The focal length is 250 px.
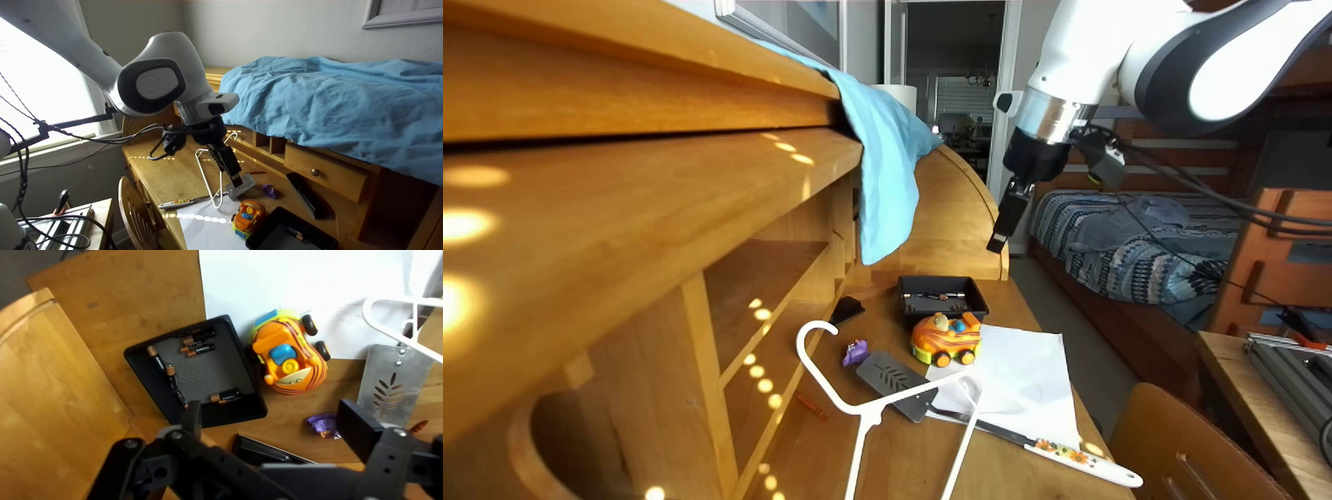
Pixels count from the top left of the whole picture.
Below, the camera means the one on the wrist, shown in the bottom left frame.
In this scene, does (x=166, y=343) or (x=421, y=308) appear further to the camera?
(x=166, y=343)

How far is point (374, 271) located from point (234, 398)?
26.0cm

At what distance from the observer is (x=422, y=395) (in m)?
0.348

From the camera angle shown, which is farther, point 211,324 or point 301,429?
point 301,429

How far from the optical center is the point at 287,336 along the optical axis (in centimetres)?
30.0

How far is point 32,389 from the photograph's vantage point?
0.354 metres

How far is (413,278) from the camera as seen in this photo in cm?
27.7

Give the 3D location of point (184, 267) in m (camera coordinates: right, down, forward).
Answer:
(-0.051, -0.145, 0.337)

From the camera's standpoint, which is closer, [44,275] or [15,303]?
[15,303]

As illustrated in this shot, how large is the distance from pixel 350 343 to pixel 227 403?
0.700 feet

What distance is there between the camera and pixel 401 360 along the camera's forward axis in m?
0.298

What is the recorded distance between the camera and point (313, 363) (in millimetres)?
312

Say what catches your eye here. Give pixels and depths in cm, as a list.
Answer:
- black tray (212, 371): 42.1 cm
- spatula (389, 383): 31.1 cm
- purple wrapper (322, 425): 42.9 cm
- orange toy car (304, 366): 31.9 cm

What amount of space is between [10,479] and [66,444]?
0.086m

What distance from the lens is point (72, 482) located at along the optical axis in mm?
387

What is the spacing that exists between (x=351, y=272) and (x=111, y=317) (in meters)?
0.348

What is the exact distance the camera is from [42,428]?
14.12 inches

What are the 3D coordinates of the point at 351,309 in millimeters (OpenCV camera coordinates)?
(159, -84, 315)
